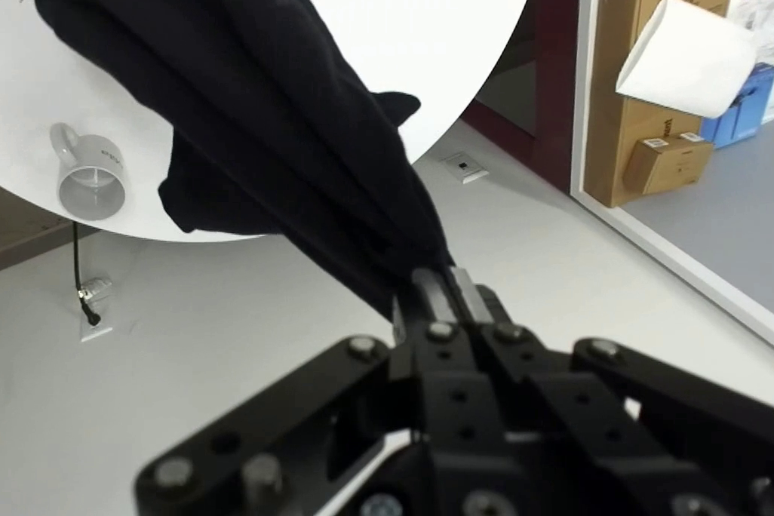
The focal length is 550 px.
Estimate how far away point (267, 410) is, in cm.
10.1
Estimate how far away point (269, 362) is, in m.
0.992
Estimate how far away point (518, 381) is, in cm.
11.0
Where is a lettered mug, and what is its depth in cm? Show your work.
Position in the image: (99, 162)
Edges: (86, 135), (95, 219)
Size in the image = √((95 − 86)² + (219 − 135)²) = 84 px
Actual size ≈ 10.9 cm
Distance from the camera = focal length × actual size / size in the image = 550 × 10.9 / 84 = 71.4 cm
